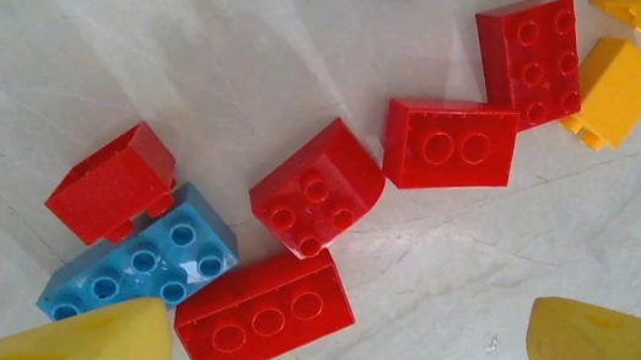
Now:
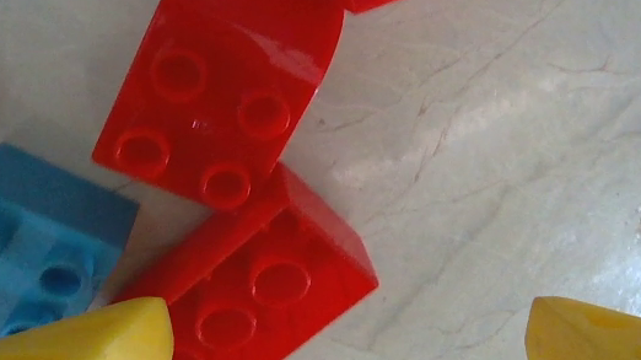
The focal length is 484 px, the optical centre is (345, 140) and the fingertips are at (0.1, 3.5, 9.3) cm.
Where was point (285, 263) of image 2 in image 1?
[314, 295]
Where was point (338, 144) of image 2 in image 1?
[351, 240]
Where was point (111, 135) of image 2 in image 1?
[270, 204]
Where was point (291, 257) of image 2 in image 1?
[318, 292]
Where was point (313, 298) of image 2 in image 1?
[318, 320]
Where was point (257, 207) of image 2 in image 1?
[314, 260]
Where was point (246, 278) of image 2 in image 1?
[291, 296]
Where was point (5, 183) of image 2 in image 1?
[200, 207]
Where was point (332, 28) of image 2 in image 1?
[380, 187]
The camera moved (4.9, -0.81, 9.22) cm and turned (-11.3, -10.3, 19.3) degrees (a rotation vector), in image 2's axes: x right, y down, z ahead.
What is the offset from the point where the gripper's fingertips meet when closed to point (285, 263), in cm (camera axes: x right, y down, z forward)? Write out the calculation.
Match in image 1: (314, 295)
Lens distortion: small
Corrected for the turn = (314, 295) rotated by (11.3, 10.3, -19.3) degrees = (435, 185)
Disparity in x = 435 − 285 = 150 px
Pixels from centre = 435 − 345 = 90 px
Depth = (focal length × move right − pixels from centre × move ahead) ÷ disparity = (484 × 4.9 − 90 × 9.22) ÷ 150 = (2371.6 − 829.8) ÷ 150 = 1541.8 ÷ 150 = 10.3 cm
Right of the camera = (x − centre x) × depth ÷ focal length = (285 − 345) × 10.3 ÷ 484 = -1.3 cm
Down from the camera = (y − centre y) × depth ÷ focal length = (263 − 140) × 10.3 ÷ 484 = 2.6 cm
Offset = (right, down, depth) − fingertips = (-1.3, 2.6, 10.3) − (0.1, 3.5, 9.3) = (-1.4, -0.9, 1.0) cm
Between the fingers? maybe
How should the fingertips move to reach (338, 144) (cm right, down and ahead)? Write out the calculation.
Match in image 1: (351, 240)
Lens distortion: small
Corrected for the turn = (351, 240) rotated by (11.3, 10.3, -19.3) degrees = (454, 124)
Disparity in x = 454 − 338 = 116 px
Pixels from centre = 454 − 345 = 109 px
Depth = (focal length × move right − pixels from centre × move ahead) ÷ disparity = (484 × 4.9 − 109 × 9.22) ÷ 116 = (2371.6 − 1004.98) ÷ 116 = 1366.62 ÷ 116 = 11.8 cm
Right of the camera = (x − centre x) × depth ÷ focal length = (338 − 345) × 11.8 ÷ 484 = -0.2 cm
Down from the camera = (y − centre y) × depth ÷ focal length = (144 − 140) × 11.8 ÷ 484 = 0.1 cm
Offset = (right, down, depth) − fingertips = (-0.2, 0.1, 11.8) − (0.1, 3.5, 9.3) = (-0.3, -3.4, 2.5) cm
Between the fingers? no
